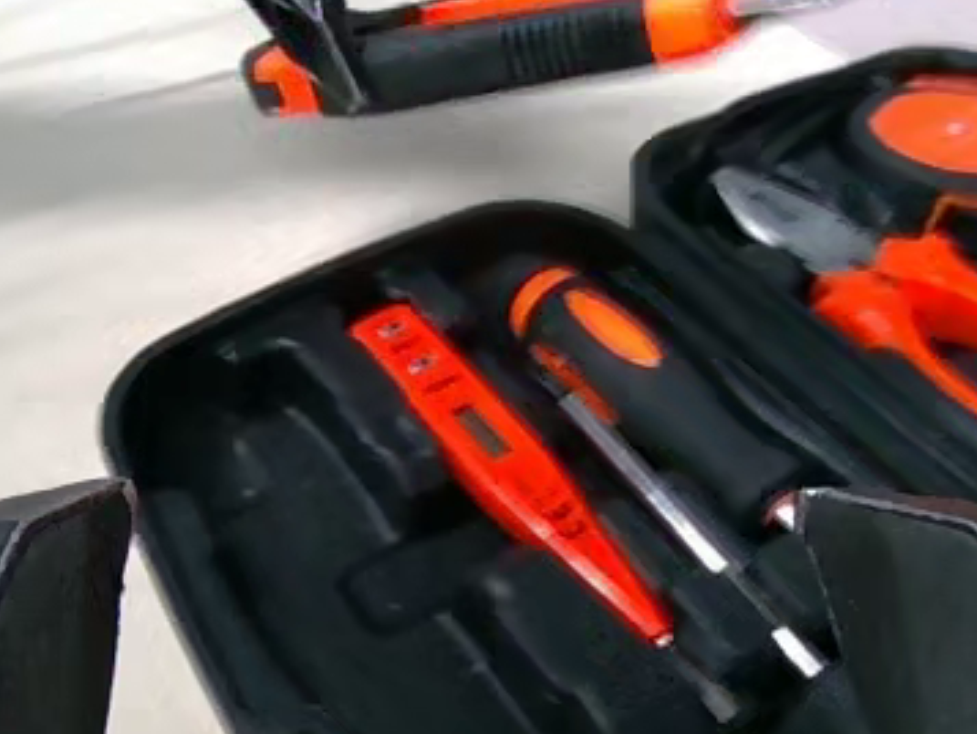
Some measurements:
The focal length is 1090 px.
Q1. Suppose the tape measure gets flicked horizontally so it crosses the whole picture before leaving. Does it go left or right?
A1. left

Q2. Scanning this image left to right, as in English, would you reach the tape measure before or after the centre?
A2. after

